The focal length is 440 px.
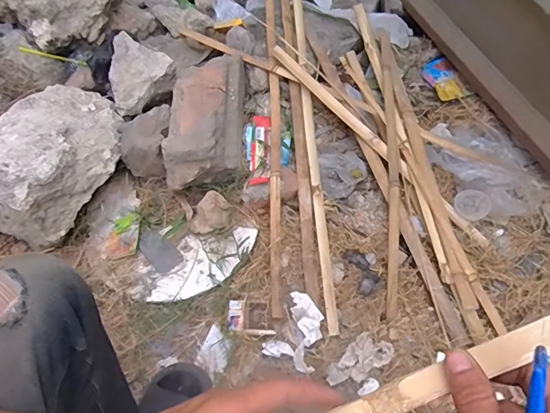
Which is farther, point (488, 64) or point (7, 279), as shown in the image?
point (488, 64)

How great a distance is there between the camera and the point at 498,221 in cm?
93.5

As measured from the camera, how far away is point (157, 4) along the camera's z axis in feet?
4.017

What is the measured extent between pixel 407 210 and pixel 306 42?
526 millimetres

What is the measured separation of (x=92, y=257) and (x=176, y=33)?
25.27 inches

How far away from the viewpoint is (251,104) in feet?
3.523

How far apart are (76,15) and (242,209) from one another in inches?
24.50

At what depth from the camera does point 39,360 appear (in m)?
0.394

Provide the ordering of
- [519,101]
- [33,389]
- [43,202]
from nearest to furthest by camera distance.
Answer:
1. [33,389]
2. [43,202]
3. [519,101]

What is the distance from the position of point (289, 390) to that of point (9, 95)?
41.29 inches

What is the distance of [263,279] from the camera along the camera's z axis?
2.980 ft

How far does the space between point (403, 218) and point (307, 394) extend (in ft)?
2.228

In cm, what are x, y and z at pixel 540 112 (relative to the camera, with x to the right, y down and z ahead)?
(56.6, -20.2, 96.6)

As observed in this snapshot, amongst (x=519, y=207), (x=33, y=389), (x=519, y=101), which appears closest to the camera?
(x=33, y=389)

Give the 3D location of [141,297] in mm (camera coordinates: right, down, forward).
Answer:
(-267, 182, 883)

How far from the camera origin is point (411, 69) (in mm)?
1189

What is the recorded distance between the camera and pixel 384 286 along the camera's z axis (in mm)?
889

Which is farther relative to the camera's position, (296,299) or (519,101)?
(519,101)

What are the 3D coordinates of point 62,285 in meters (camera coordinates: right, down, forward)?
(-0.206, 0.076, 0.424)

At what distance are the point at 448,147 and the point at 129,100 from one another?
0.734 meters

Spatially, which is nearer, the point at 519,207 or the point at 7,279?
the point at 7,279

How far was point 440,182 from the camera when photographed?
1.020m

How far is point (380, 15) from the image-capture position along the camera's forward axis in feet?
4.051
